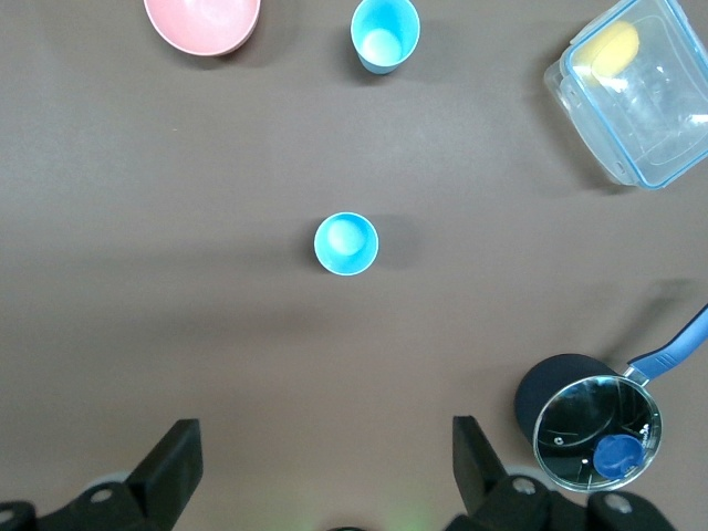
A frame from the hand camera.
the blue cup at pixel <345, 238> forward offset from fingertips along the approach axis - 437 mm
the blue cup at pixel <345, 238> up/down from approach axis (gripper frame) - up: 49 mm
